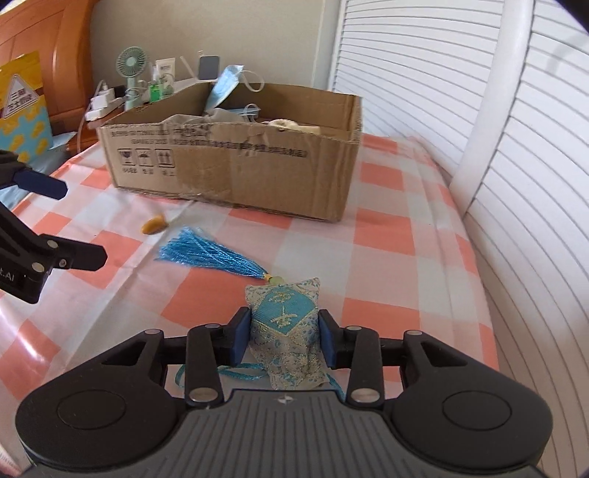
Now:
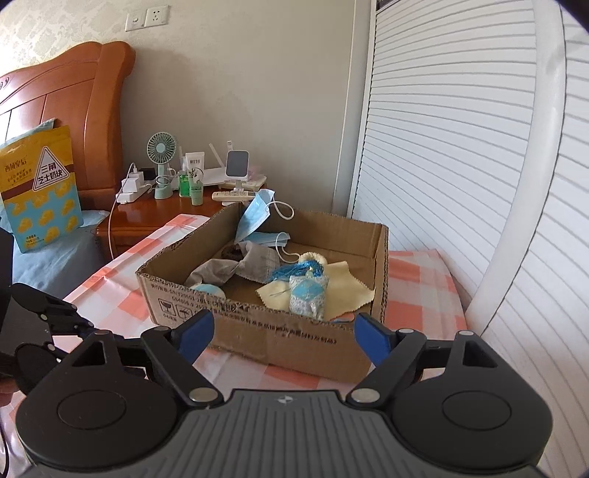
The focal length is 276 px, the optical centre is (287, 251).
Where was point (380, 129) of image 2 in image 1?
[357, 37]
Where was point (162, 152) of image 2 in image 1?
[132, 65]
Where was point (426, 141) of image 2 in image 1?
[401, 38]
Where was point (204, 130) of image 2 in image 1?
[175, 44]
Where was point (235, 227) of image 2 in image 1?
[203, 104]
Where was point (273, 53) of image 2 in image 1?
out of view
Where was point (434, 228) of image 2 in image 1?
[412, 116]
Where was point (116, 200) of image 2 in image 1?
[86, 118]
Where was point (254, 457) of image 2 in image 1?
on the gripper
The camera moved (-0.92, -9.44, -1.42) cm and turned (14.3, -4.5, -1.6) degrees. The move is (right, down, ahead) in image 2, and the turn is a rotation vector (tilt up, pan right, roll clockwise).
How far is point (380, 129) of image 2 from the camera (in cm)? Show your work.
Same point in image 1: (357, 37)
Lens distortion: too large to triangulate
Depth ≈ 73.6 cm
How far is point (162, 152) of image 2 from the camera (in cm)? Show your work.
Same point in image 1: (132, 65)
Lens distortion: too large to triangulate
Depth ≈ 73.9 cm
